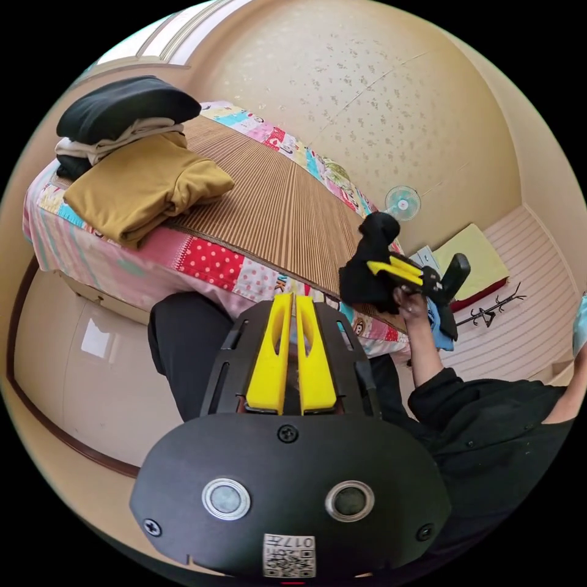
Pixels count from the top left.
How much more remote from the camera is pixel 355,164 than the bed at 275,202? -> 89.5 centimetres
How much more remote from the camera is pixel 178,311 than pixel 244,422? -> 30.2 centimetres
How much more remote from the camera is pixel 362,337 than pixel 345,309? -> 10.1 centimetres
Is pixel 207,318 out past 20 centimetres from the camera? Write 1 for yes and 0 for no. -> 1
Pixel 150,244 is how far from the camera? -> 29.4 centimetres
The bed at 275,202 from pixel 207,318, distance? -> 50.5 centimetres
